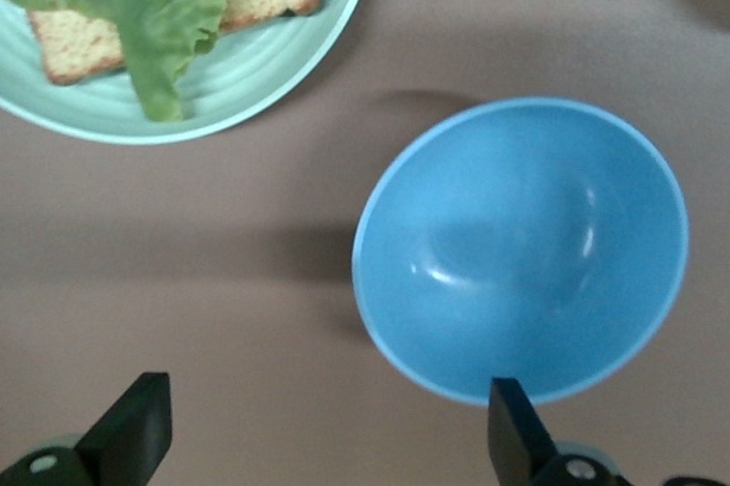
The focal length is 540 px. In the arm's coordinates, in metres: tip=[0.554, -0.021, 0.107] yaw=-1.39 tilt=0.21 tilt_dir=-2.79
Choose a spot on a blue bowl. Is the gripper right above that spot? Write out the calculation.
Blue bowl: at (522, 238)
Going straight down, the gripper lands at: (335, 259)
Error right in the picture ≈ 0.092 m
Error up in the picture ≈ 0.011 m
Picture right, in the arm's axes = (cos(yaw), sin(yaw)) = (cos(-1.39), sin(-1.39)) = (0.180, -0.984)
Picture up, in the arm's axes = (-sin(yaw), cos(yaw)) = (0.984, 0.180)
Move = error right * picture right + error up * picture up = 0.092 * (0.180, -0.984) + 0.011 * (0.984, 0.180) = (0.027, -0.089) m
Goal = tip + move = (0.554, -0.021) + (0.027, -0.089) = (0.581, -0.110) m
Distance to move = sqrt(0.027^2 + (-0.089)^2) = 0.093 m
Lined up (within 0.02 m)? 0.093 >= 0.02, so no
